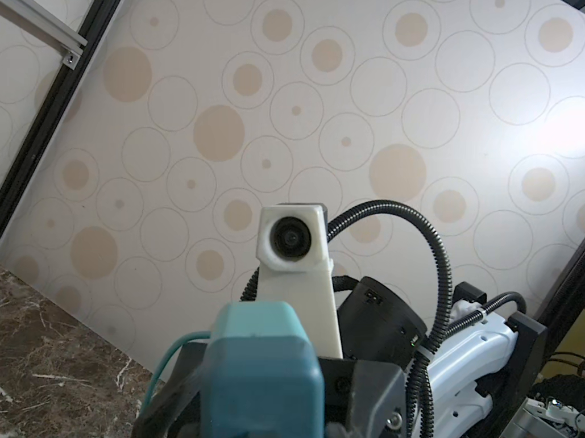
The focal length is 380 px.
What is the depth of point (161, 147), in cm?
77.7
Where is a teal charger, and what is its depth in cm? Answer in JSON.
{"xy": [262, 389], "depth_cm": 8.3}
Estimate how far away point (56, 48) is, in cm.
72.9
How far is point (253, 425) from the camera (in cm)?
8.2
